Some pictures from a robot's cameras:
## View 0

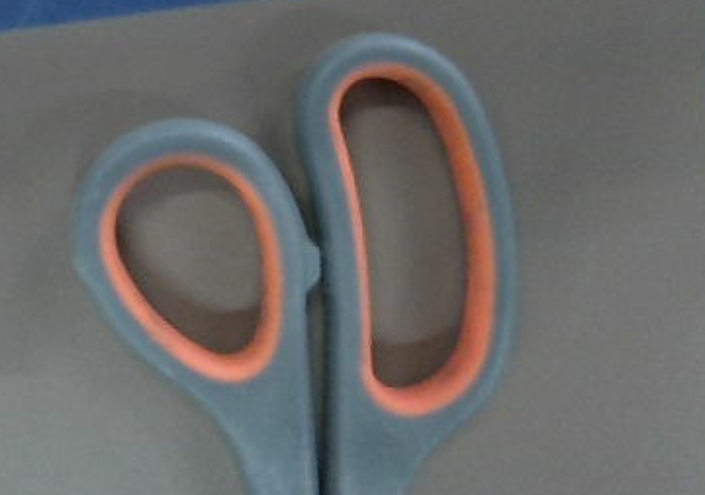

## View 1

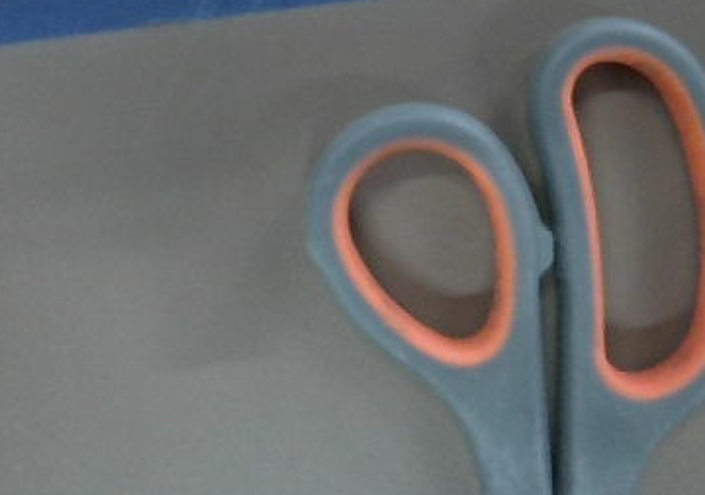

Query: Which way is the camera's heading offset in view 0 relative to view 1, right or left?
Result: right
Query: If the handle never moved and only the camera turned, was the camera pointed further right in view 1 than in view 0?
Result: no
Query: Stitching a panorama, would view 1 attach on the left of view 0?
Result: yes
